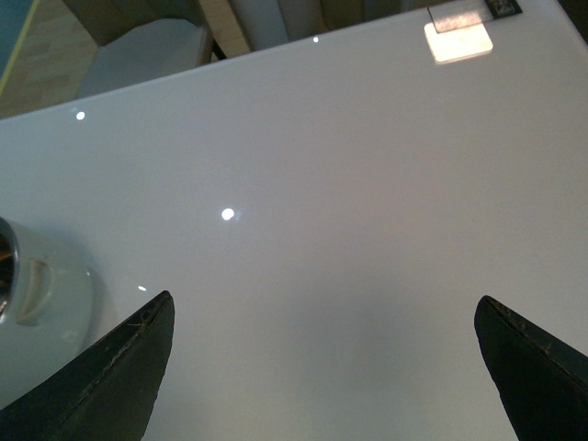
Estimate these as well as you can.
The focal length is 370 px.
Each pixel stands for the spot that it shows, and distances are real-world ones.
### How much distance lies between pixel (397, 397) and pixel (515, 202), point to point? Roughly is fine.
287 millimeters.

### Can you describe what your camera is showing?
A mostly bare, pale tabletop seen from above, with a whitish rounded object at the left edge and my two dark gripper fingers at the bottom.

### Which is at a greater distance from the camera, pixel (498, 376) or pixel (314, 401)?
Pixel (314, 401).

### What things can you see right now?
I see a pale tabletop, a whitish rounded object, a small white square item next to something dark, part of what looks like a chair, and my dark gripper fingers.

### How much distance lies between the point @ (37, 294) and pixel (314, 401), point to point? Roughly is fine.
337 millimeters.

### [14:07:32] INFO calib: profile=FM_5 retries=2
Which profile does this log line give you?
FM_5

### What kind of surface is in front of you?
It is a smooth, pale, slightly shiny tabletop.

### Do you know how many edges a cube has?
12 edges

